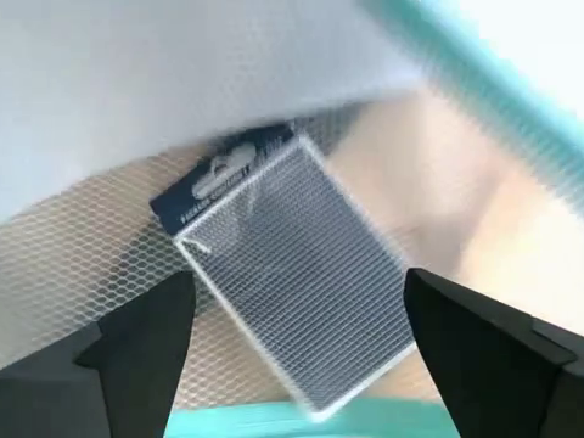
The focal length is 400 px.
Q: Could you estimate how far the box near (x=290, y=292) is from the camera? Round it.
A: 7 inches
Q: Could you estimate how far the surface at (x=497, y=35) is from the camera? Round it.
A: 7 inches
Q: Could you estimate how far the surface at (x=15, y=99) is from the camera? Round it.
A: 7 inches
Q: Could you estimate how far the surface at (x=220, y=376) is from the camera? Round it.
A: 7 inches
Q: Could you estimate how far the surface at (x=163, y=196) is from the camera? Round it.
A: 7 inches
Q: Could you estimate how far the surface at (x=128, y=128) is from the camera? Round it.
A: 7 inches
